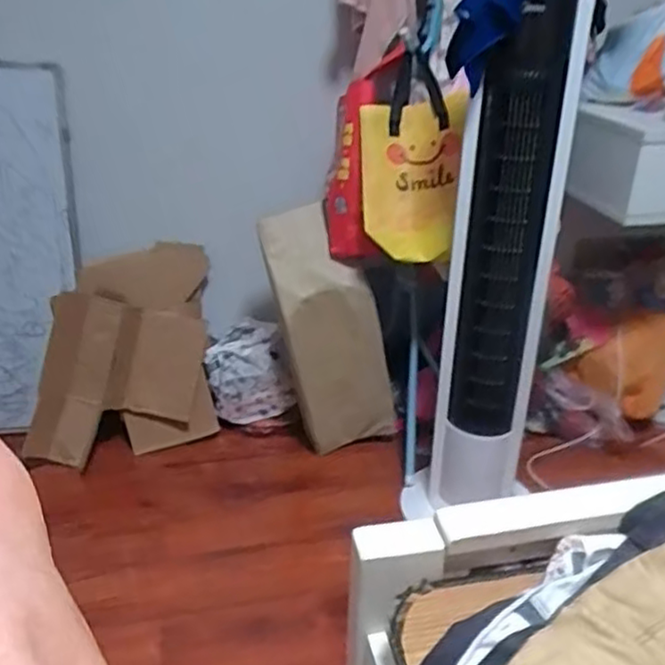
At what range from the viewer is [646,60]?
1.446 m

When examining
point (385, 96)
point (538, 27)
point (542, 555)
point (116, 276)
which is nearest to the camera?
point (542, 555)

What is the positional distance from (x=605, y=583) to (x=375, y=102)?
1019mm

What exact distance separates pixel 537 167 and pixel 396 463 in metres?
0.781

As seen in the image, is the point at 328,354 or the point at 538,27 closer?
the point at 538,27

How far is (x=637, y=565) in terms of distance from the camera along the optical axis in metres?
0.608

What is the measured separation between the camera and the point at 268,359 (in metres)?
1.659

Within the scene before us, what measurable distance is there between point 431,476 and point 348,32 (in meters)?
0.979

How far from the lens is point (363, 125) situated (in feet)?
4.395

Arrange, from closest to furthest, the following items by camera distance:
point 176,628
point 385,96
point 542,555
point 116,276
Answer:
point 542,555 < point 176,628 < point 385,96 < point 116,276

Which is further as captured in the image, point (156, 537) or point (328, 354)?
point (328, 354)

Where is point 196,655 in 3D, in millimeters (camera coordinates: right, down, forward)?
(-231, 549, 1182)

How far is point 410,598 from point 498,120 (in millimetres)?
769

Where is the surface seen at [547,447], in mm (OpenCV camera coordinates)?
(518, 278, 1675)

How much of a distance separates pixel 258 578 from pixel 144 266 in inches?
27.90

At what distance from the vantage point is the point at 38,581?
0.509 feet

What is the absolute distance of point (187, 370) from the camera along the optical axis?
1.637 m

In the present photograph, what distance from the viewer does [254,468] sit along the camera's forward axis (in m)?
1.676

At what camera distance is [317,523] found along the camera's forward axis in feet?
4.680

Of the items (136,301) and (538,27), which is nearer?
(538,27)

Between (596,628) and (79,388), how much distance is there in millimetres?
1323

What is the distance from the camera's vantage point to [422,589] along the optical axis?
2.530 ft

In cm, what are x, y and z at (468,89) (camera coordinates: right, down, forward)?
(22.5, -40.2, 115.0)
